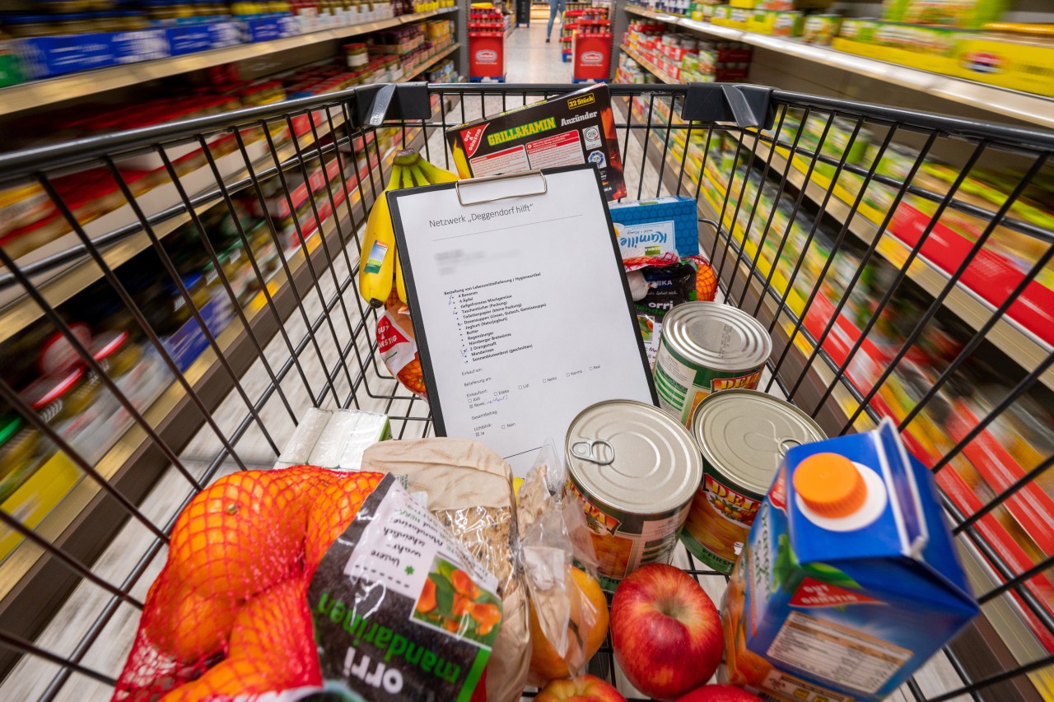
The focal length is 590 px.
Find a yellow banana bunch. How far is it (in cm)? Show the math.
Position in the image: (384, 231)
Endpoints: (367, 300), (417, 153)
Size in pixels = sqrt((417 - 367)^2 + (300 - 153)^2) = 155 px
Real size: about 15.2 cm
Depth = focal length * real size / size in pixels = 590 * 15.2 / 155 = 57.9 cm
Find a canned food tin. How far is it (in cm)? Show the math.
Position in the image: (631, 481)
Endpoints: (625, 400), (636, 566)
Size in pixels = sqrt((636 - 625)^2 + (566 - 400)^2) = 166 px
Real size: about 11.9 cm
Depth = focal length * real size / size in pixels = 590 * 11.9 / 166 = 42.3 cm
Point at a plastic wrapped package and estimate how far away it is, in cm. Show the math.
Position in the image: (477, 527)
Endpoints: (432, 439), (520, 694)
Size in pixels = sqrt((520 - 432)^2 + (694 - 439)^2) = 270 px
Real size: about 18.8 cm
Depth = focal length * real size / size in pixels = 590 * 18.8 / 270 = 41.1 cm
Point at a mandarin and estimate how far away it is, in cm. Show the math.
Position in the image: (236, 536)
Endpoints: (174, 578), (294, 498)
Size in pixels = sqrt((294 - 174)^2 + (578 - 498)^2) = 144 px
Real size: about 8.1 cm
Depth = focal length * real size / size in pixels = 590 * 8.1 / 144 = 33.2 cm
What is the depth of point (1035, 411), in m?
0.649
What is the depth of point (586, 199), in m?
0.564
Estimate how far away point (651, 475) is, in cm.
41.8
